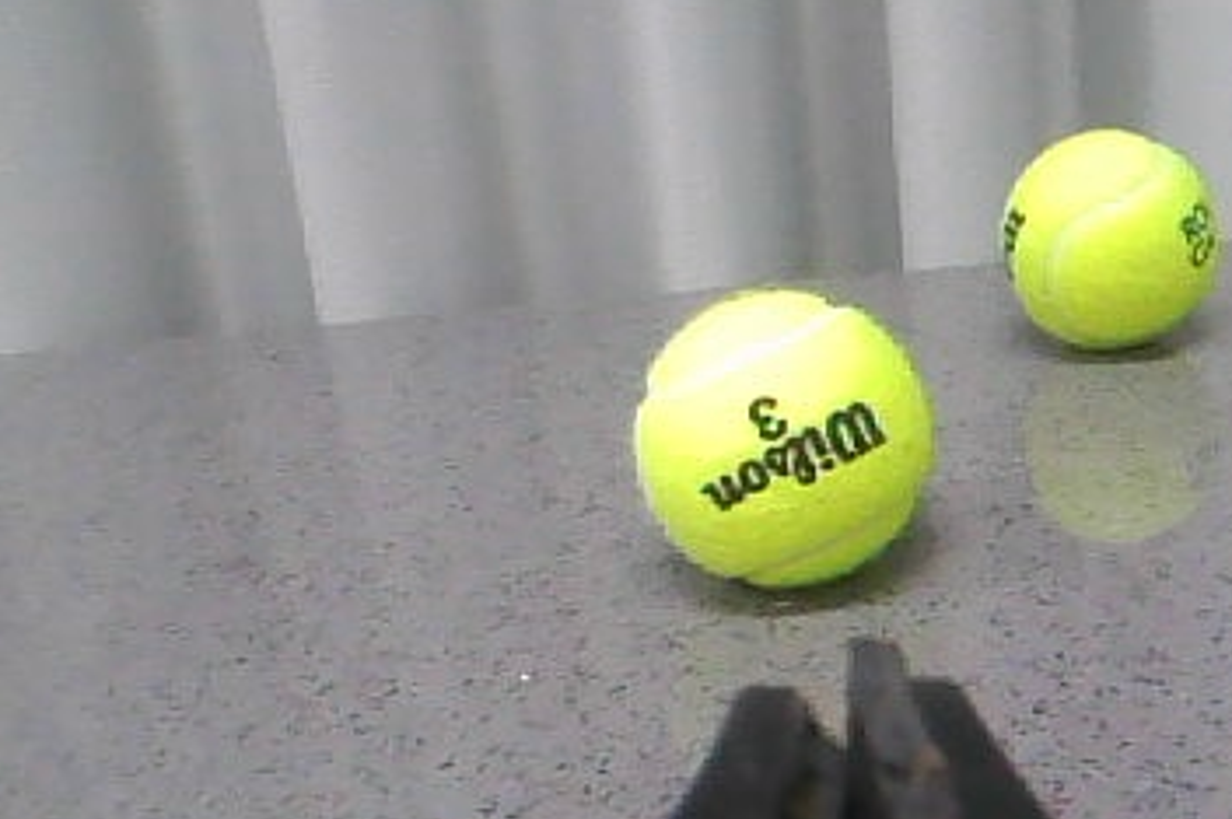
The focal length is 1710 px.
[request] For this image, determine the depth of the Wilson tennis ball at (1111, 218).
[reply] 20.2 in
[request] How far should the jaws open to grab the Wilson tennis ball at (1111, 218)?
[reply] 2.6 in
